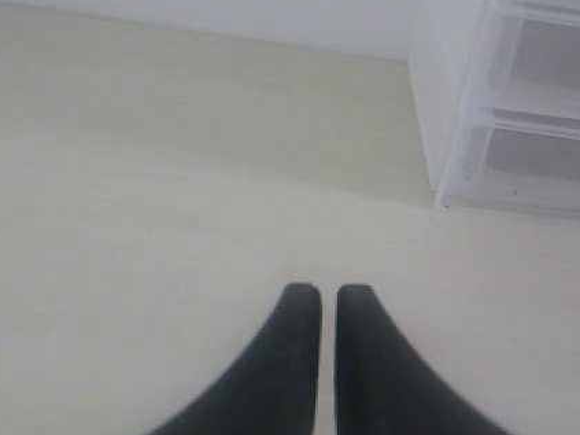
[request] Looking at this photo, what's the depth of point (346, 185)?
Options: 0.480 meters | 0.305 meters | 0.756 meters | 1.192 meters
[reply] 0.480 meters
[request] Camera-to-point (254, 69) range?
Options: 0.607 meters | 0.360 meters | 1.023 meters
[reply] 0.607 meters
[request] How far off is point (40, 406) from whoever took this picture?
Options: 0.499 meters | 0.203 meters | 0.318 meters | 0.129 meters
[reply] 0.318 meters
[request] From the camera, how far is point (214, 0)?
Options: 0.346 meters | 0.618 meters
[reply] 0.618 meters
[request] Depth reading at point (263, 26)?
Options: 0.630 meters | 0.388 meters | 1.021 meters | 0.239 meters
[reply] 0.630 meters
